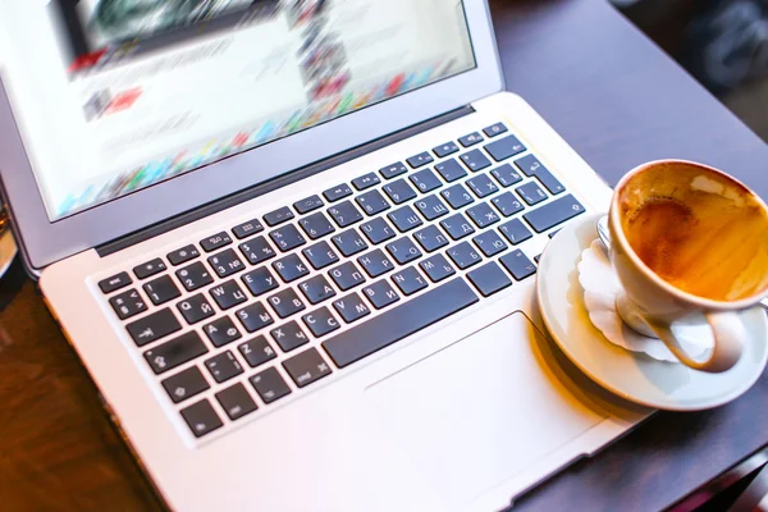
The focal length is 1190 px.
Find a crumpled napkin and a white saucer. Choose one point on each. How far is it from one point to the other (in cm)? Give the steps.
Crumpled napkin: at (613, 324), depth ≈ 61.9 cm
White saucer: at (629, 364), depth ≈ 60.6 cm
Difference across the image ≈ 2.0 cm
Depth difference = 61.9 - 60.6 = 1.3 cm
Total distance = √(difference across the image² + depth difference²) = √(2.0² + 1.3²) = 2.4 cm
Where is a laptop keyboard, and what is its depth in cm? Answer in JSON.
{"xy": [337, 277], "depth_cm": 62.4}
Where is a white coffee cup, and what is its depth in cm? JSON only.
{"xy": [688, 255], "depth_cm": 62.4}
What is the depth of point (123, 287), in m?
0.61
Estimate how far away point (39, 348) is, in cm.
63.2
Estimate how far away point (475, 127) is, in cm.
71.0
